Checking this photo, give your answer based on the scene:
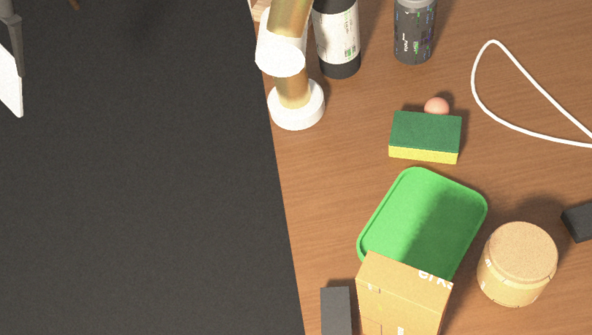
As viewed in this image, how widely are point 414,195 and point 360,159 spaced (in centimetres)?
10.9

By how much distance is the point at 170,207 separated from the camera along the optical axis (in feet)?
5.280

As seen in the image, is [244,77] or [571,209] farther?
[244,77]

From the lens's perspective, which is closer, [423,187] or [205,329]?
[423,187]

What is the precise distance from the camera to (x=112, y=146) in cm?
177.5

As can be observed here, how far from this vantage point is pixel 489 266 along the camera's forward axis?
2.142 ft

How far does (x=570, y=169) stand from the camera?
0.791 meters

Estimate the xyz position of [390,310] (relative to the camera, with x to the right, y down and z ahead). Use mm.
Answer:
(102, 154, 569)

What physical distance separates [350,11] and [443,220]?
13.96 inches

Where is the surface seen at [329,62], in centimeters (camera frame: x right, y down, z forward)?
(5.8, -18.3, 92.3)

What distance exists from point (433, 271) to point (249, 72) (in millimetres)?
1278

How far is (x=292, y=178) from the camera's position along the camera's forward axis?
855mm

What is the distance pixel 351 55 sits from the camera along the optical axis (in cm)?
91.4

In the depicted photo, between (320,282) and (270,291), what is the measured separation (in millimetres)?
694

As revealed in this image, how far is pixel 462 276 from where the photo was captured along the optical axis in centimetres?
72.8

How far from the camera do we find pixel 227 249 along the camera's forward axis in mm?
1505

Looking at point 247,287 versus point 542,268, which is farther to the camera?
point 247,287
